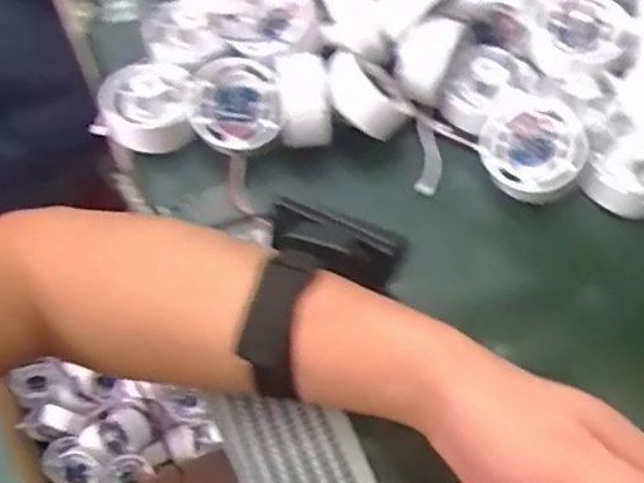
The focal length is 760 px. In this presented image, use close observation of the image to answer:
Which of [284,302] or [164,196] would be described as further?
[164,196]

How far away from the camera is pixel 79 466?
90.9 centimetres

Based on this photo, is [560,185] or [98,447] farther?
[98,447]

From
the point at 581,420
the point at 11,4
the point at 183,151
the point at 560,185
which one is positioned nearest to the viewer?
the point at 581,420

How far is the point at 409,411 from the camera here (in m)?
0.322

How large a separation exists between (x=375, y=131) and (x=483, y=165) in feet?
0.226

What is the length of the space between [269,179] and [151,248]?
0.396 ft

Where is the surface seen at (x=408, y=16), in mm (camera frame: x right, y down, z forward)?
(52, -136, 455)

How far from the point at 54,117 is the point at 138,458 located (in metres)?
0.418

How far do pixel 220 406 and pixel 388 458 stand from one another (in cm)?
8.7

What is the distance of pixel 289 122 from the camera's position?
1.476ft

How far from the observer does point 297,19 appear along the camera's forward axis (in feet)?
1.579

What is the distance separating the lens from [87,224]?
0.383m

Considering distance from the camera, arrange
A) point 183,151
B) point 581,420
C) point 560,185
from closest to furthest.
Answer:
point 581,420 → point 560,185 → point 183,151

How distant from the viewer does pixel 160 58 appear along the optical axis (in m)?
0.497

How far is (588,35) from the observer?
464 millimetres

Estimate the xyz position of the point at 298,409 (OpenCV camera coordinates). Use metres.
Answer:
(-0.011, 0.080, 0.363)

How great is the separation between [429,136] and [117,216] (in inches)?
7.70

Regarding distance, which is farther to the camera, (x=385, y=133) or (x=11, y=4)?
(x=11, y=4)

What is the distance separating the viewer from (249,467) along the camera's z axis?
36.2 cm

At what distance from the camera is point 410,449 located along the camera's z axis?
1.215 feet

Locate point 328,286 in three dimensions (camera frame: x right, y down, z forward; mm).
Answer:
(3, 21, 347)

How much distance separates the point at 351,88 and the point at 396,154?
48mm
